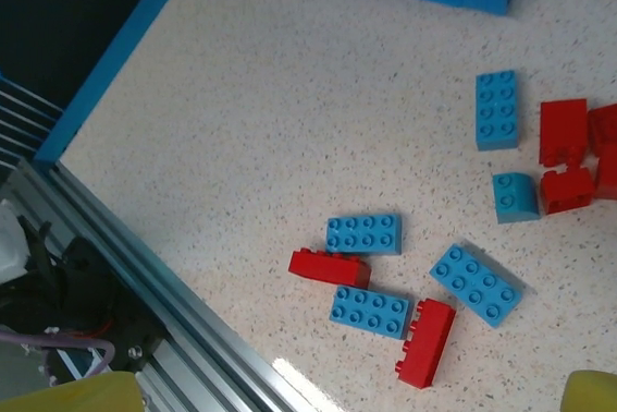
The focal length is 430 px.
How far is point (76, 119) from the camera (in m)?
0.620
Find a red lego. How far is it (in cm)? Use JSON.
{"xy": [431, 328], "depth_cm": 31.1}
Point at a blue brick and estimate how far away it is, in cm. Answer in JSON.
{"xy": [474, 283], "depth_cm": 31.9}
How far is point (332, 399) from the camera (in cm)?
35.7
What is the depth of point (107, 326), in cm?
45.5
